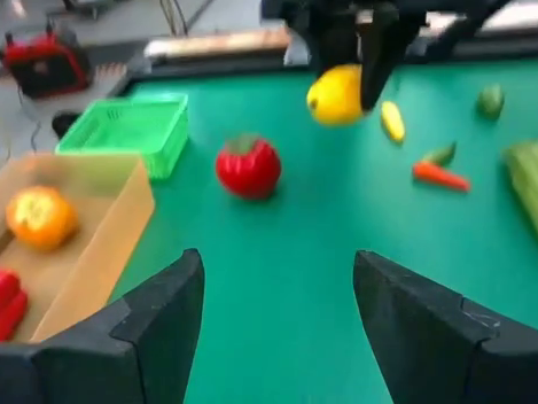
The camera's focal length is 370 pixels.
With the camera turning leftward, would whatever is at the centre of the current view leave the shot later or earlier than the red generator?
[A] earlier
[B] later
[A]
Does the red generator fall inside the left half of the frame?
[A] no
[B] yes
[B]
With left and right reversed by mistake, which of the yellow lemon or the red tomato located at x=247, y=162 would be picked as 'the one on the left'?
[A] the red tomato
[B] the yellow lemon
[B]
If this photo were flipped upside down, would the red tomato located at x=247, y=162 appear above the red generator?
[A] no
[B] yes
[B]
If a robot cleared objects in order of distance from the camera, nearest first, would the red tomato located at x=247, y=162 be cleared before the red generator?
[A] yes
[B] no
[A]
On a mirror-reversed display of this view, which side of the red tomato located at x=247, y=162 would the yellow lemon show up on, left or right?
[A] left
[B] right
[A]
